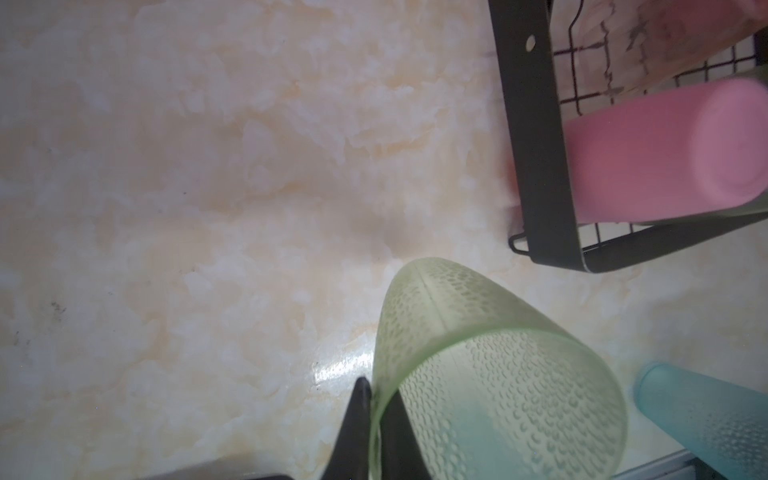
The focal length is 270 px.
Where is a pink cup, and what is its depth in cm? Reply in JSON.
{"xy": [668, 155], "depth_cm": 13.6}
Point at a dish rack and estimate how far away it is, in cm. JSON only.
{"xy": [558, 247], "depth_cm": 19.7}
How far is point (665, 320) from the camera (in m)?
0.291
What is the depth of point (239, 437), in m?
0.226
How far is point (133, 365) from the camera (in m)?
0.210
